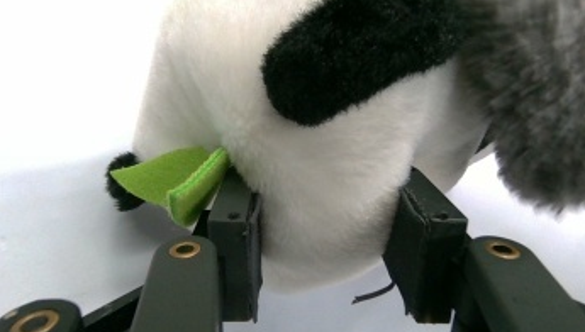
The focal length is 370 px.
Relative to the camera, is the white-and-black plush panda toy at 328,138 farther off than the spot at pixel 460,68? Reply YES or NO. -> NO
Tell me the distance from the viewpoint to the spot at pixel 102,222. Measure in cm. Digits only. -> 14.9
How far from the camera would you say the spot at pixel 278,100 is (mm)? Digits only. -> 94
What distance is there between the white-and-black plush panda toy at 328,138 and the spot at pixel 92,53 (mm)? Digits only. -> 174
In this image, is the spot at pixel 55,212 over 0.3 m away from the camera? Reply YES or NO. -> NO
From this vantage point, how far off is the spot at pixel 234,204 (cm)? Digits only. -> 8.1
